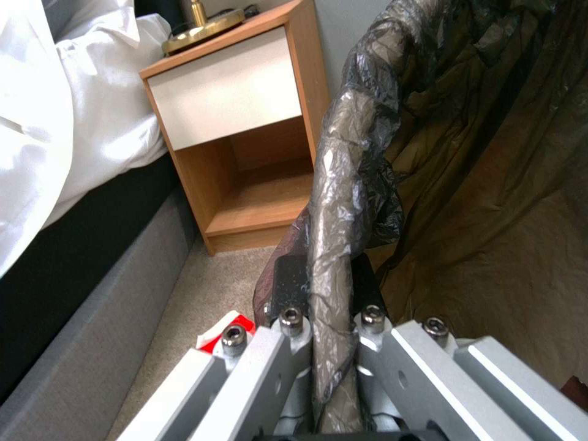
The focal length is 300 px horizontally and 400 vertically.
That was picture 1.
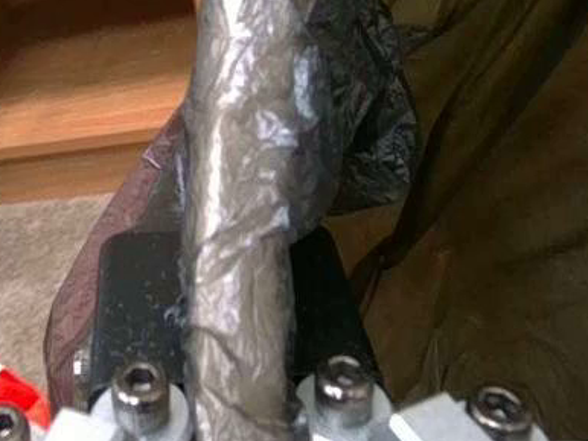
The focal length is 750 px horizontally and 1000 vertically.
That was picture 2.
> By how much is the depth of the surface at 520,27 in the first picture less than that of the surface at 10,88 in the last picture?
0.660 m.
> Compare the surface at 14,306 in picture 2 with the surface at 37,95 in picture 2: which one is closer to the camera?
The surface at 14,306 in picture 2.
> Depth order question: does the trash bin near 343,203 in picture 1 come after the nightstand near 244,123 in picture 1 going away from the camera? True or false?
False.
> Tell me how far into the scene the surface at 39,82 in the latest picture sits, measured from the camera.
0.819 m.
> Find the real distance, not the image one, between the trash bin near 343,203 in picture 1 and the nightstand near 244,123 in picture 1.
0.618 m.
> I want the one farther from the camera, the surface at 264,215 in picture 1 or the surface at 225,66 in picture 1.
The surface at 264,215 in picture 1.
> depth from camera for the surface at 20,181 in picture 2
0.769 m.
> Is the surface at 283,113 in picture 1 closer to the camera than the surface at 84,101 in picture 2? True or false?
True.
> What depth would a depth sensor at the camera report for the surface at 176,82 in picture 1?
0.672 m.
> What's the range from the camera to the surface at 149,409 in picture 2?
0.099 m.
